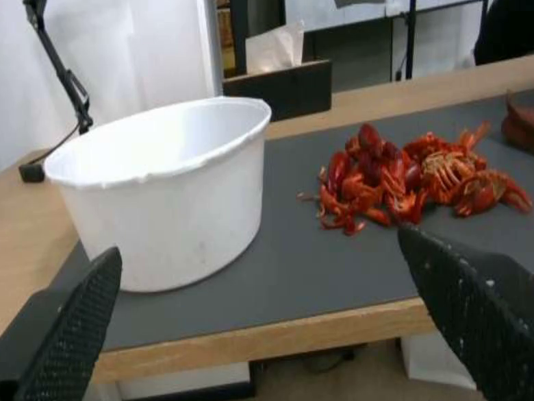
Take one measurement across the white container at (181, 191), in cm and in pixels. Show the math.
Real size ≈ 17.0 cm
Endpoints: (76, 227), (262, 165)
Size in the image = √((262 - 76)² + (227 - 165)²) = 196 px
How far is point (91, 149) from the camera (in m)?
0.386
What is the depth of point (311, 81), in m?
0.714
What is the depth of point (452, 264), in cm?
8.2
